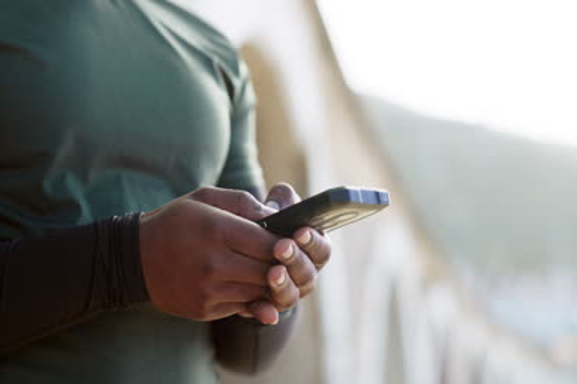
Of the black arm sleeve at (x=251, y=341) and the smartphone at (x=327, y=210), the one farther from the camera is the black arm sleeve.
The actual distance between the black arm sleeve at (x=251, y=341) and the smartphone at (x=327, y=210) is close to 282 mm.
